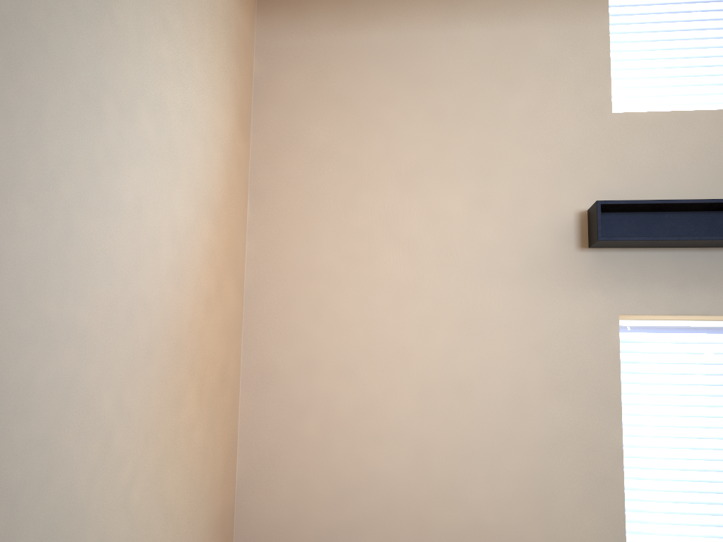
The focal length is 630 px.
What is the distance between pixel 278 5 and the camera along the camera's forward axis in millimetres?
3853

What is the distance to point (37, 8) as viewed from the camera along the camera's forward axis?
5.80 feet

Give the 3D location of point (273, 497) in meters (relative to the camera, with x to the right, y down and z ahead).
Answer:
(-0.49, 1.17, 3.48)

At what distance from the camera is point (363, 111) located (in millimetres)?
3697

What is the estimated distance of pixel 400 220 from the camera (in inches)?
141

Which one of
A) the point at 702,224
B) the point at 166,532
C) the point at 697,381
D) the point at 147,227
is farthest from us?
the point at 697,381

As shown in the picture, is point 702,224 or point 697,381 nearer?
point 702,224

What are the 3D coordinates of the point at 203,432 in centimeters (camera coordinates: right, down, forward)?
(-76, 70, 303)

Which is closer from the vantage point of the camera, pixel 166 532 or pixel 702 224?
pixel 166 532

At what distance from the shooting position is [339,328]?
11.7 feet

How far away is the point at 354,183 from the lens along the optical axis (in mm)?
3650

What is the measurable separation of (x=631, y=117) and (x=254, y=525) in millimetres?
3097

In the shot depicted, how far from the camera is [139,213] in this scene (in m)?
2.37

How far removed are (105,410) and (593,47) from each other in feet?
10.4

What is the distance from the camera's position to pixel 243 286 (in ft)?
12.0

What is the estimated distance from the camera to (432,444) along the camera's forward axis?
11.2 ft

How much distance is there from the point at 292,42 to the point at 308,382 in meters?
2.05

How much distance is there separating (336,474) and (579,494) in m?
1.29

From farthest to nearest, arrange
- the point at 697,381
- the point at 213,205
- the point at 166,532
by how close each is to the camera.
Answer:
1. the point at 697,381
2. the point at 213,205
3. the point at 166,532

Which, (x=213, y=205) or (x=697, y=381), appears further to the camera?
(x=697, y=381)

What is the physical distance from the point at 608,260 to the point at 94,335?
263 cm

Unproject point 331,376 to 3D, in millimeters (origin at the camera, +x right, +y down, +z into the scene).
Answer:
(-169, 501, 3525)

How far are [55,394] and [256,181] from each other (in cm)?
211
